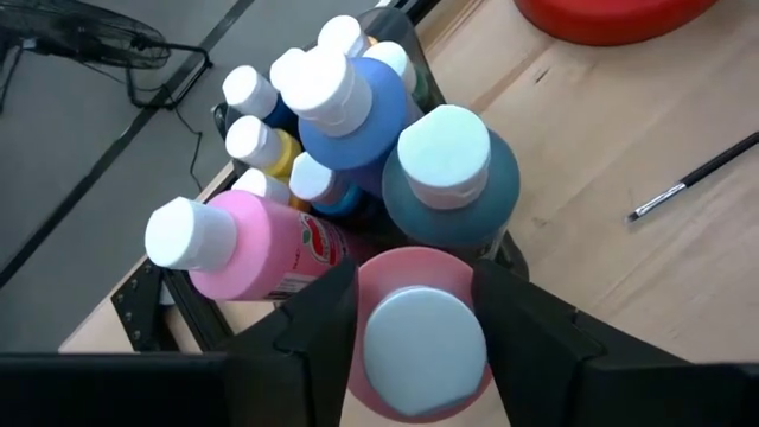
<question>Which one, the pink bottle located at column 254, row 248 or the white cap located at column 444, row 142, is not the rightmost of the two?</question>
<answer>the pink bottle</answer>
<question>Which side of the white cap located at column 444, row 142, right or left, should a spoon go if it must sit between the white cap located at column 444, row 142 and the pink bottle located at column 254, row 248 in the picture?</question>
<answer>left</answer>
